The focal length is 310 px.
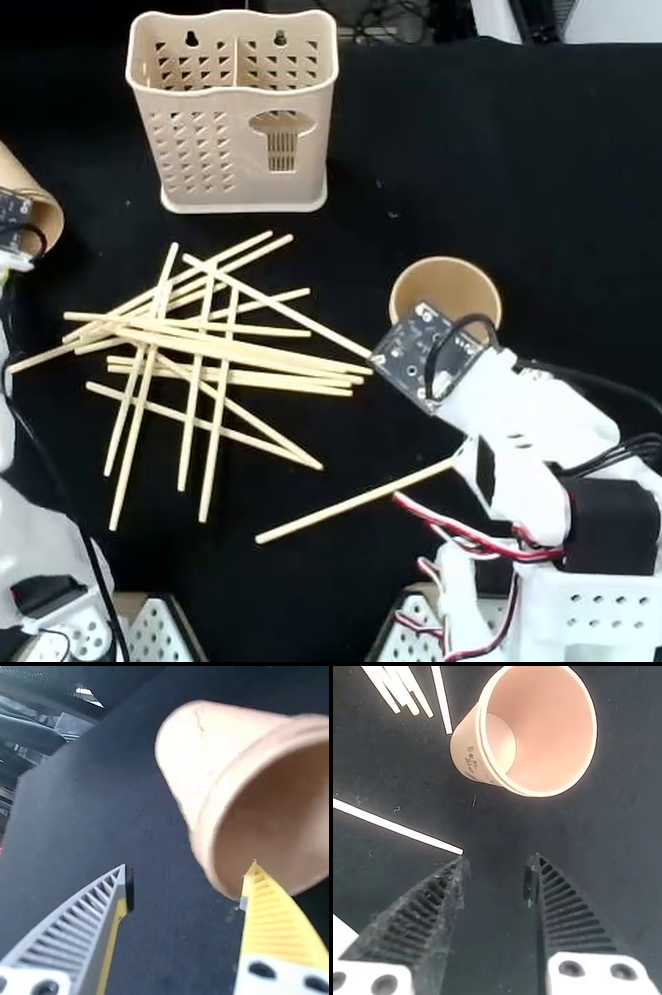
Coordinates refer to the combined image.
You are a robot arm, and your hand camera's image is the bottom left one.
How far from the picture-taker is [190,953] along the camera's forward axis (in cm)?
17.6

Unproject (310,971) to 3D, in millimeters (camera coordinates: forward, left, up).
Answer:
(77, -35, -34)

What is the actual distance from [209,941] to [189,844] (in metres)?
0.07

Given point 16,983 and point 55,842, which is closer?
point 16,983

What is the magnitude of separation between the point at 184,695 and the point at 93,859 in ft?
0.57

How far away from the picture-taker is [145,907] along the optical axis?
0.694ft

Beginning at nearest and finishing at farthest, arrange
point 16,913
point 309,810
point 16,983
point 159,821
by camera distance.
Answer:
point 16,983, point 309,810, point 159,821, point 16,913

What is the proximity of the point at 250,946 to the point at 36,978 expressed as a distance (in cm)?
5.6

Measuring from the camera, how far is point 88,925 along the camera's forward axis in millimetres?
94

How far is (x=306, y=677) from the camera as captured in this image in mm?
204

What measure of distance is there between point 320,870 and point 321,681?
0.12m

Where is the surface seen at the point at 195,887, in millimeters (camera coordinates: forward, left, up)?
(192, -19, -35)

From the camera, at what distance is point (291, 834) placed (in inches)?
5.79

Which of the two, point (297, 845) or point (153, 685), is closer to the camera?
point (297, 845)

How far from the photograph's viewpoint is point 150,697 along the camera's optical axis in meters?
0.33

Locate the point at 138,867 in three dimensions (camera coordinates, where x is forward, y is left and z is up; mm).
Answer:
(234, 19, -28)

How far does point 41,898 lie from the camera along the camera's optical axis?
0.31m

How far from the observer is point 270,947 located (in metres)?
0.09

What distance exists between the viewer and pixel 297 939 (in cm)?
8.9

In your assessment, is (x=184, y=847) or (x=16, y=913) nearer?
(x=184, y=847)

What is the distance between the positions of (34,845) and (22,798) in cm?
12.8

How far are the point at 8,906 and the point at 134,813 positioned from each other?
203mm

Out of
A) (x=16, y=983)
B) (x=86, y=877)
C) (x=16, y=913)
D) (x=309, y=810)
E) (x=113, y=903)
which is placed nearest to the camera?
(x=16, y=983)
